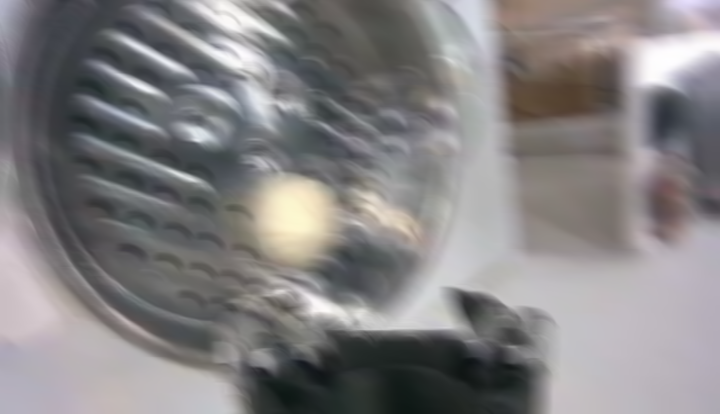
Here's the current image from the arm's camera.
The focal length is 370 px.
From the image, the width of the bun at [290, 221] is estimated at 71 mm.
